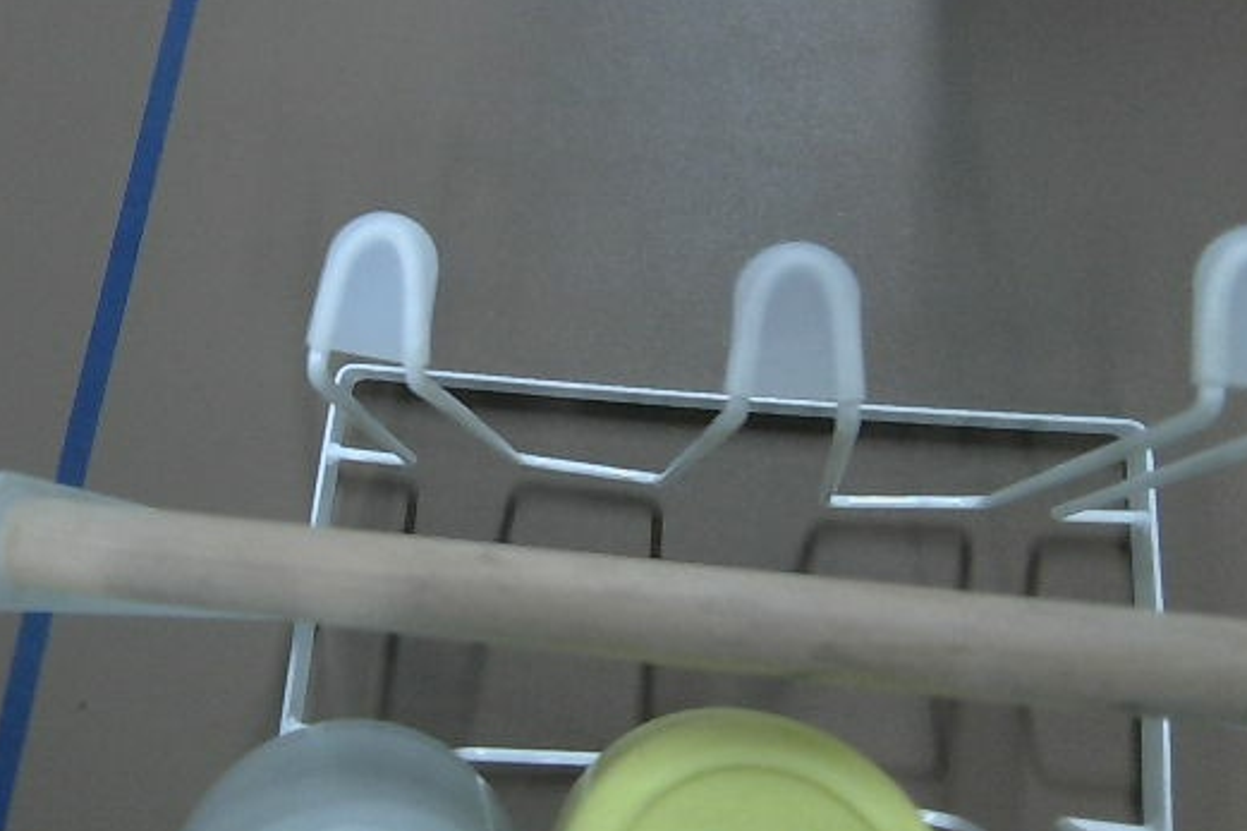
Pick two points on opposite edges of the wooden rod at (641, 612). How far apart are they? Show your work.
True span ≈ 1.3 cm
Endpoints: (637, 659), (647, 561)
Span in pixels = sqrt((647 - 637)^2 + (659 - 561)^2) = 99 px
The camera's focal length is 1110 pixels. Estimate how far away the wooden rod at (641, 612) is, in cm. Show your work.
Depth = focal length * true span / span in pixels = 1110 * 1.3 / 99 = 14.6 cm
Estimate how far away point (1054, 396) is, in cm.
31.5
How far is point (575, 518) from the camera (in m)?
0.322
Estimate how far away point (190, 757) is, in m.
0.319
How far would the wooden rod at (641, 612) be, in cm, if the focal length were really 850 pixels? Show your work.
Depth = focal length * true span / span in pixels = 850 * 1.3 / 99 = 11.2 cm
